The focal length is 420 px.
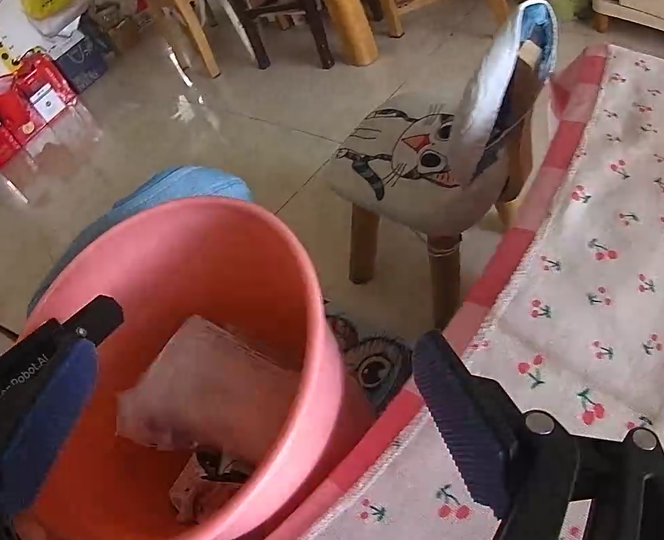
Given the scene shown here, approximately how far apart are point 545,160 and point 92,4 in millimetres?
3273

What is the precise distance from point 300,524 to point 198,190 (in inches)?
11.46

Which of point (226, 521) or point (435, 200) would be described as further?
point (435, 200)

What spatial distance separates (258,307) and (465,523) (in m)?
0.195

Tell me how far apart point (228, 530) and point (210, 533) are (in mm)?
27

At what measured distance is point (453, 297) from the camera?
62.6 cm

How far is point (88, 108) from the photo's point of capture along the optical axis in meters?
2.047

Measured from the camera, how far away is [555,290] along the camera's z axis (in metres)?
0.198

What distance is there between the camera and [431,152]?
0.553m

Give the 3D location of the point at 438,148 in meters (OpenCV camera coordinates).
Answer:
(0.152, -0.162, 0.554)

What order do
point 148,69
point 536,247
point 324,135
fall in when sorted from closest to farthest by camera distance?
1. point 536,247
2. point 324,135
3. point 148,69

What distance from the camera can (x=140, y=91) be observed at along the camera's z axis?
1.859m

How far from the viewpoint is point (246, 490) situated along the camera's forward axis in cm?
13.5

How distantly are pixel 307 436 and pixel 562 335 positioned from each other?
0.129 meters

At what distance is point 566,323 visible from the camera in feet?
0.611

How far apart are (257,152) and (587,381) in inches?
44.30

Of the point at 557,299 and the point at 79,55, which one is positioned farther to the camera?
the point at 79,55

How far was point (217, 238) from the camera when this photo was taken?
25.8cm

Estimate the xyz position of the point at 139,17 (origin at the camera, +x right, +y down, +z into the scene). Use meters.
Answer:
(-1.425, -1.938, 2.549)

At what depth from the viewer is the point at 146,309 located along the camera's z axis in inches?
11.34

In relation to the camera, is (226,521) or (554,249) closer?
(226,521)

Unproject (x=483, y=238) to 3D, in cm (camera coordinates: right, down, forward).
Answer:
(28.7, -5.3, 75.7)

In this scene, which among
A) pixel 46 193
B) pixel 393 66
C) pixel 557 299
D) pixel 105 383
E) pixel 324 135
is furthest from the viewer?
pixel 46 193
